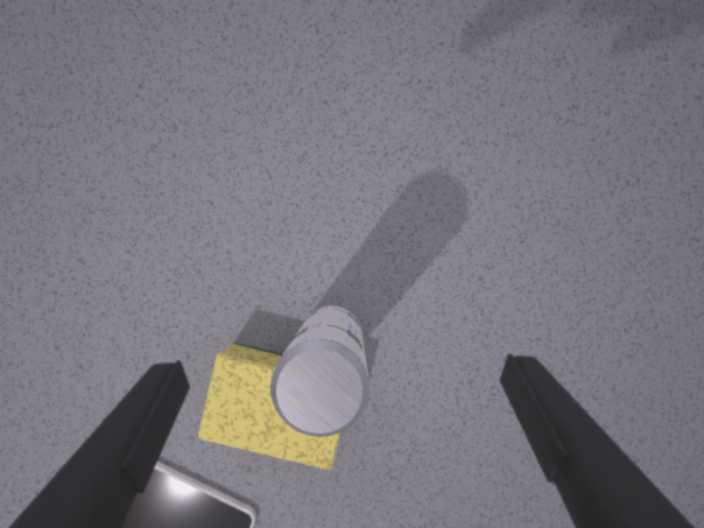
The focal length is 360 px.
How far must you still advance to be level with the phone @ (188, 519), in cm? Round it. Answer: 8
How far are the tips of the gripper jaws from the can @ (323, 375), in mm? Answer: 83
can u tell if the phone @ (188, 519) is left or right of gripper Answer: left
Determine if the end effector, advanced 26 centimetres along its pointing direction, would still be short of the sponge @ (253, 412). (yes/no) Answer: no
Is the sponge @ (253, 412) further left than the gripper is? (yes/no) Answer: yes
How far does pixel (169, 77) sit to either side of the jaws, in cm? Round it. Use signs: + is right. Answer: -15
